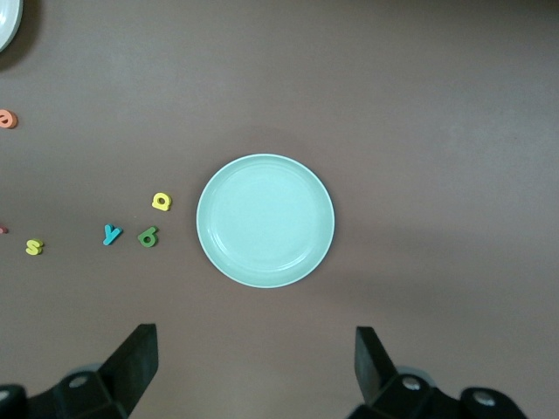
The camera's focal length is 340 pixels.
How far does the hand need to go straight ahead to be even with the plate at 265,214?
344 mm

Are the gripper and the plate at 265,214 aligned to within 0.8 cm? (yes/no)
no

